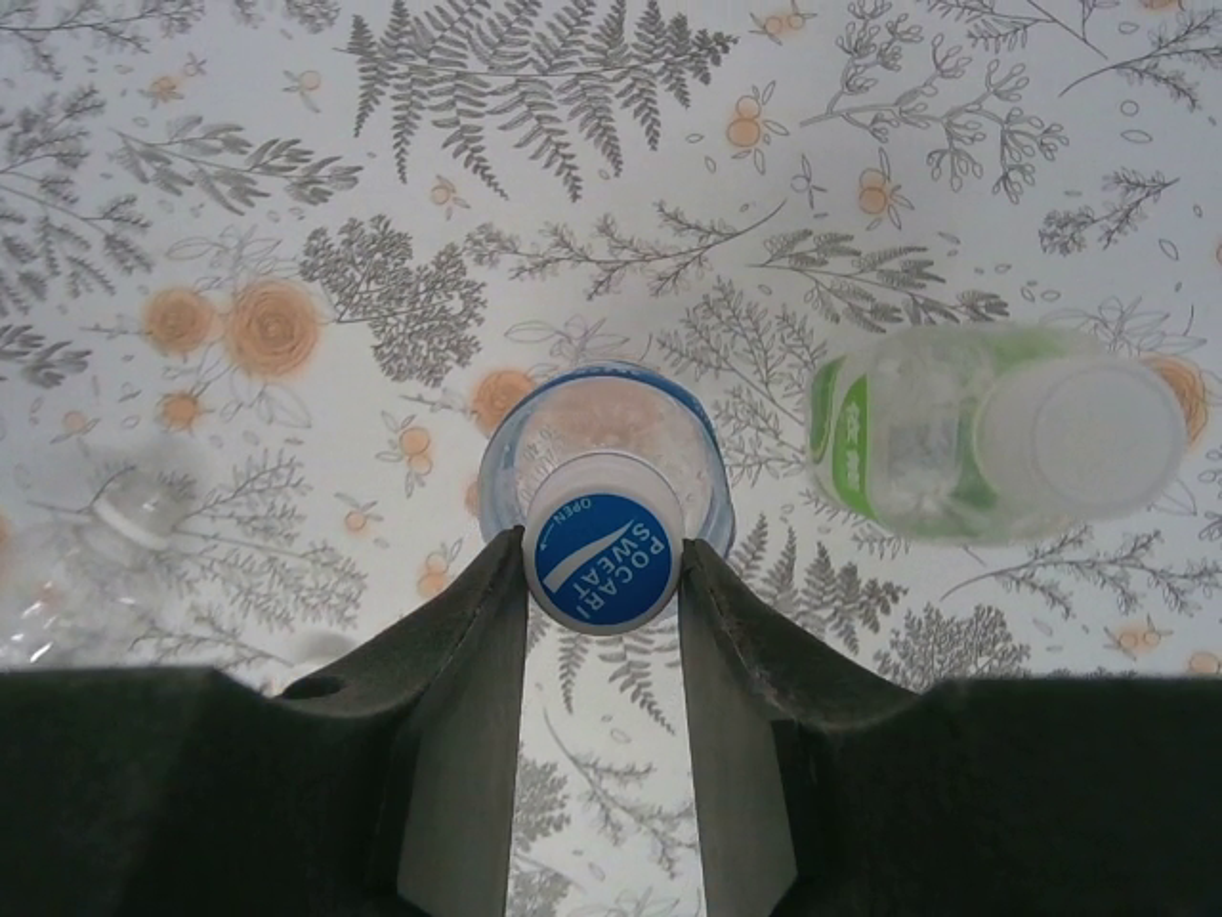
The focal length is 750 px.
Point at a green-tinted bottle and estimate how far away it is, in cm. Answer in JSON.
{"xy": [917, 449], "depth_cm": 18.2}
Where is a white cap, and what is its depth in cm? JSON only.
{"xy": [1079, 430], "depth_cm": 14.0}
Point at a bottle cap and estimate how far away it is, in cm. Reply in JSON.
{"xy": [602, 537], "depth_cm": 13.3}
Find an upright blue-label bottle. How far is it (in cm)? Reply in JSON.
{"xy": [512, 461], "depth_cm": 17.2}
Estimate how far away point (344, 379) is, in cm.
31.5
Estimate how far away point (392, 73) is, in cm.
30.8
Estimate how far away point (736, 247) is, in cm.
30.1
